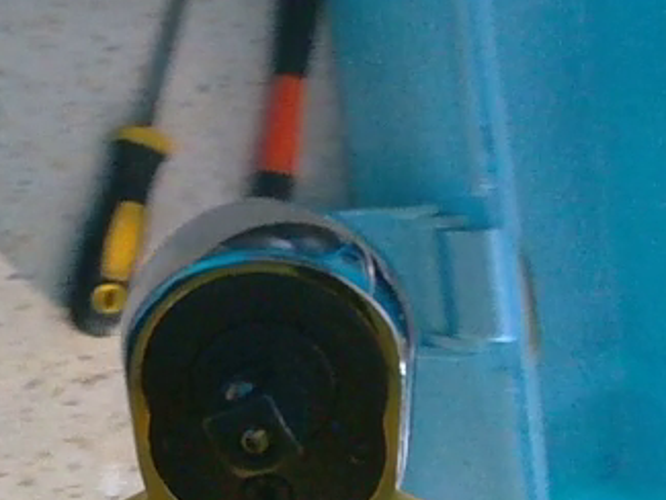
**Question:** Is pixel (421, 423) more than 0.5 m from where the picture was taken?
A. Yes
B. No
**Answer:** B

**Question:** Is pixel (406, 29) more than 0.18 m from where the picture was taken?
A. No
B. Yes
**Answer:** B

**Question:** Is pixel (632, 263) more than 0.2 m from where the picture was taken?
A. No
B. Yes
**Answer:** B

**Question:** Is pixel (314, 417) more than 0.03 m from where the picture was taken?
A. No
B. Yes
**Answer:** B

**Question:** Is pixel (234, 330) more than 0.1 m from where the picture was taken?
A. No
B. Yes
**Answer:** A

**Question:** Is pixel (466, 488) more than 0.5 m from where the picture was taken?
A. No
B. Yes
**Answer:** A

